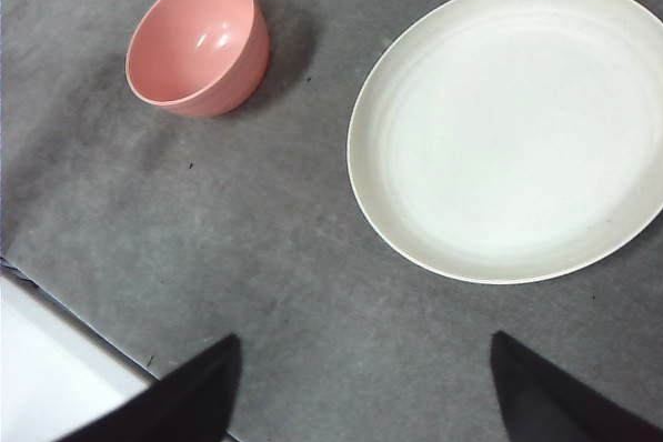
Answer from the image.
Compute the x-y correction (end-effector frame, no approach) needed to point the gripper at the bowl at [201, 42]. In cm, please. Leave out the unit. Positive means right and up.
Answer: -15.0, +6.5
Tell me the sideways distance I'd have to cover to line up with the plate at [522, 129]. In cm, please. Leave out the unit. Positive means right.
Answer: +10.1
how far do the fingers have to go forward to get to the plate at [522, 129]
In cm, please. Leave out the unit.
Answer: 21.8
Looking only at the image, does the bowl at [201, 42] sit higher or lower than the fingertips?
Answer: Higher
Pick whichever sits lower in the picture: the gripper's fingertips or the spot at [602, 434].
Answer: The spot at [602, 434]
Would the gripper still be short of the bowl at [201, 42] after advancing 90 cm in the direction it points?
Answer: No
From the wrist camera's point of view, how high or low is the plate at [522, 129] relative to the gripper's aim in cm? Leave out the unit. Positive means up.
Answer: +1.6
